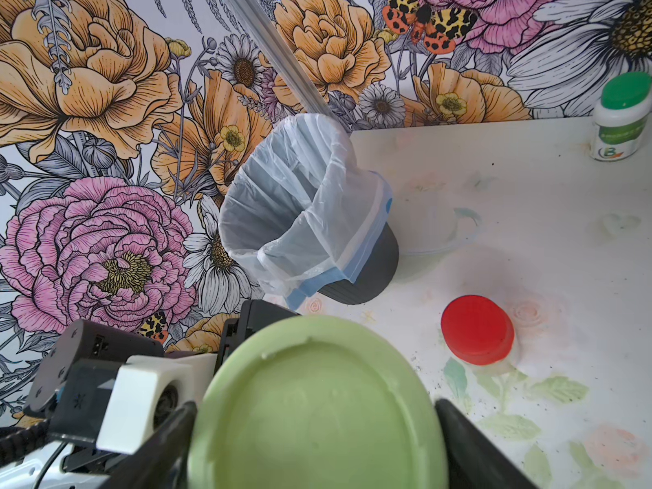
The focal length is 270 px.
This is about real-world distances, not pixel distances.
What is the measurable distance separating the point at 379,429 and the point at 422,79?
0.62m

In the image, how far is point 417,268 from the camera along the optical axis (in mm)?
514

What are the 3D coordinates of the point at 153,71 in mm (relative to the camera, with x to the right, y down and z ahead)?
(-334, -309, 527)

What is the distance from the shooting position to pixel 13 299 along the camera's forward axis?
464 millimetres

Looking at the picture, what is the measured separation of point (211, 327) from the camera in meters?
0.71

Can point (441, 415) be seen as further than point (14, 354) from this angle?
No

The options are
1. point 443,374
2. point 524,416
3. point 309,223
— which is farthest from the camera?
point 443,374

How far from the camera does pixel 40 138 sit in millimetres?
445

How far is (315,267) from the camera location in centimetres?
35.9

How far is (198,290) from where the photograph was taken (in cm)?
67.4

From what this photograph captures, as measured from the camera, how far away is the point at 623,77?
0.35 meters

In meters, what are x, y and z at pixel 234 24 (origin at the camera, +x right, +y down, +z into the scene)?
(-0.200, -0.443, 0.603)

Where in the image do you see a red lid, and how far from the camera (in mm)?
(477, 329), 304 mm

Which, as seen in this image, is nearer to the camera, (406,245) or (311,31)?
(406,245)

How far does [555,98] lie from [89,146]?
0.81 meters

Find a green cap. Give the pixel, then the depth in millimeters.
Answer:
(627, 90), 348 millimeters

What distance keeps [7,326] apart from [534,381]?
0.86 meters

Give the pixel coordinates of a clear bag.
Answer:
(304,211)

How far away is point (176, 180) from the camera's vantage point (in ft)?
1.94

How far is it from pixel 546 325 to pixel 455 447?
397 mm
